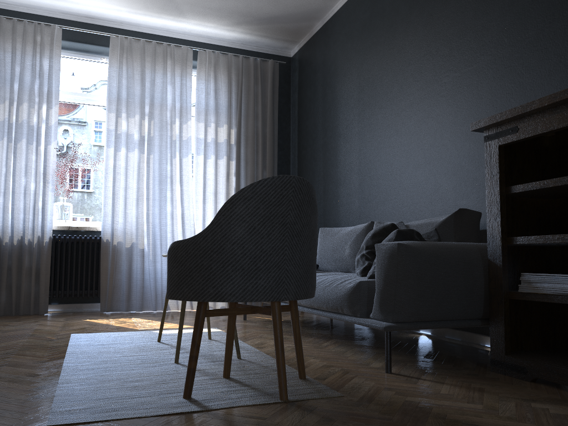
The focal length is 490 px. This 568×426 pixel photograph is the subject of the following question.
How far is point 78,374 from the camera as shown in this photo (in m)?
2.15

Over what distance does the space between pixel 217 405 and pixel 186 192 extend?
359 cm

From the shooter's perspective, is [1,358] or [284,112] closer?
[1,358]

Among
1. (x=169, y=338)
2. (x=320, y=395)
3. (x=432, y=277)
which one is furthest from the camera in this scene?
(x=169, y=338)

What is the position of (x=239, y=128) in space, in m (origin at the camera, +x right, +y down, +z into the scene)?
(-0.49, -1.01, 5.36)

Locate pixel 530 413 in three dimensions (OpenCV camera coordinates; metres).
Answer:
(0.82, 0.64, 1.63)

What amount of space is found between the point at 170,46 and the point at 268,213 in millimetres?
4053

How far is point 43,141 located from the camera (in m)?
4.69

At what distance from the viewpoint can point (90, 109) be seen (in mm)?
5220

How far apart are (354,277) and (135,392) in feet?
4.56

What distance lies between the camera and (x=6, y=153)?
4.52m

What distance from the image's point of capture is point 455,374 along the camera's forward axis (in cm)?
219

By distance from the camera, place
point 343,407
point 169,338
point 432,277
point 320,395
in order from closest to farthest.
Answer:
point 343,407 → point 320,395 → point 432,277 → point 169,338

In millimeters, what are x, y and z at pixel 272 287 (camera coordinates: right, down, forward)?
(-41, 238, 1766)

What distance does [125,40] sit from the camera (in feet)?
16.5

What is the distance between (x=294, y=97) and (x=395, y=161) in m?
2.33

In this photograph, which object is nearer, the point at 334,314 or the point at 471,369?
the point at 471,369

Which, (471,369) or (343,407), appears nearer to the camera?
(343,407)

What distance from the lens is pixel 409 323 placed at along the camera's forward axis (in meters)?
2.24

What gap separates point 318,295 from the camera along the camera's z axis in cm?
275

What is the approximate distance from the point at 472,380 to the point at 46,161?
416 cm

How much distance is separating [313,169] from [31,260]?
2871 millimetres

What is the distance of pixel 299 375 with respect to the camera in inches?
82.1
